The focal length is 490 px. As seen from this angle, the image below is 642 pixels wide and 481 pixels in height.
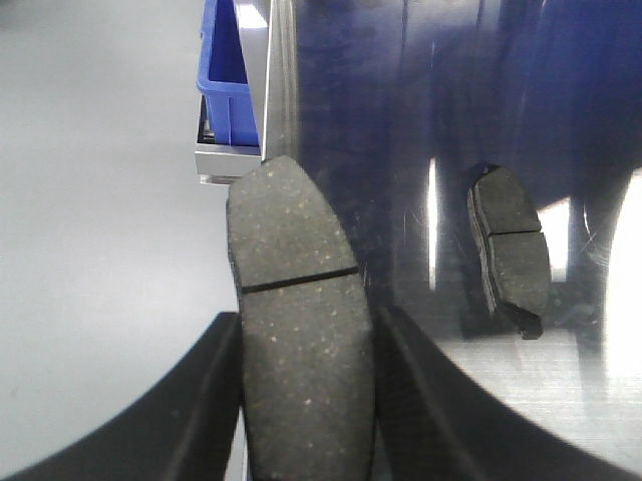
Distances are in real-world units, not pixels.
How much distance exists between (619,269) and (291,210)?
265 millimetres

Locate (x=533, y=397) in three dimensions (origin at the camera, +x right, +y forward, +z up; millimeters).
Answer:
(122, 272, -96)

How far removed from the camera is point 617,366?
0.280 m

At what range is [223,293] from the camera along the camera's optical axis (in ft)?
3.687

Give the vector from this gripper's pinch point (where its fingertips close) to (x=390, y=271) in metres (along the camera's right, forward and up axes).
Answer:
(0.051, 0.189, -0.002)

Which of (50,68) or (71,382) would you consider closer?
(71,382)

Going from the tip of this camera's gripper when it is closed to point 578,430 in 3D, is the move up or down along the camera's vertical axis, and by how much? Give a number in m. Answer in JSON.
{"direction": "down", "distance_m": 0.081}

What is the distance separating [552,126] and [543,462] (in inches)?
13.78

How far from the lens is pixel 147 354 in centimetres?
106.8

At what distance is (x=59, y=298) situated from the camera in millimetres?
1108

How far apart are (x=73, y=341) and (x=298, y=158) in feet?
3.026

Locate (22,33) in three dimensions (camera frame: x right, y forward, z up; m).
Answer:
(-0.821, 1.442, 0.538)

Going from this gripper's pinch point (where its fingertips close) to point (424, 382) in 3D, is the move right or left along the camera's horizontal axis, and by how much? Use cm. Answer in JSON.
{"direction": "right", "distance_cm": 2.0}

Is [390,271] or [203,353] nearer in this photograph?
[203,353]

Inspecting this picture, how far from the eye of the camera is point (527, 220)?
0.316m

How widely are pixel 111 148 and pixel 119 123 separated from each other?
7.9 cm

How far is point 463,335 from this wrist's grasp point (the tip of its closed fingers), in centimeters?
19.5

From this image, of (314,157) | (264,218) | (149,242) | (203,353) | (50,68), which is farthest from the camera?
(50,68)

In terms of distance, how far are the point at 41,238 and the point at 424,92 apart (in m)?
1.064

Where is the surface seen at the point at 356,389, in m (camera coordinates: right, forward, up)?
(0.011, 0.110, -0.037)

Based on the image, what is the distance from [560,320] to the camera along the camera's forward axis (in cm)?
29.3

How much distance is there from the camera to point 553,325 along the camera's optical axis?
0.957ft

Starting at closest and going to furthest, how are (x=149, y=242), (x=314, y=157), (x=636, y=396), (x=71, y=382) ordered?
(x=636, y=396) → (x=314, y=157) → (x=71, y=382) → (x=149, y=242)

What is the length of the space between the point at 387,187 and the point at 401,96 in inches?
3.29

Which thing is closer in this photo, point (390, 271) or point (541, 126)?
point (390, 271)

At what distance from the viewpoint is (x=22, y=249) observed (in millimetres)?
1150

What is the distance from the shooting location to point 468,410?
0.077m
